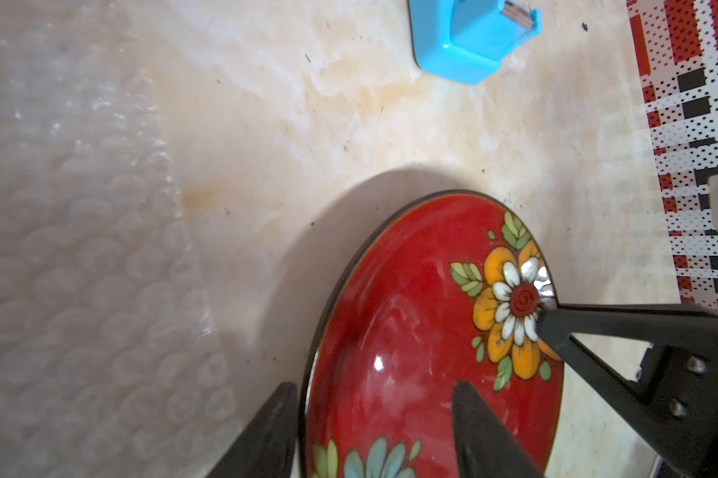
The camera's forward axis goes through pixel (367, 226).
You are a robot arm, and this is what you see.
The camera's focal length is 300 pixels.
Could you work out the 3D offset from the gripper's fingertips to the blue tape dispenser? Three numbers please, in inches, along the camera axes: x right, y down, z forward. (1.7, -5.3, 1.5)
